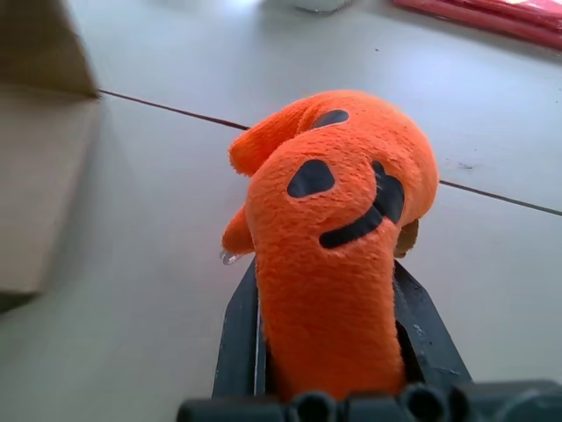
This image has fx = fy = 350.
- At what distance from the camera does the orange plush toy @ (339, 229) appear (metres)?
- 0.061 meters.
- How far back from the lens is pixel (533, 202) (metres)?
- 0.165 meters.
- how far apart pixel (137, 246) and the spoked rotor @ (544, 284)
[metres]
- Spoked rotor not visible.
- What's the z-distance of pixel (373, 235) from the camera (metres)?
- 0.062 meters.
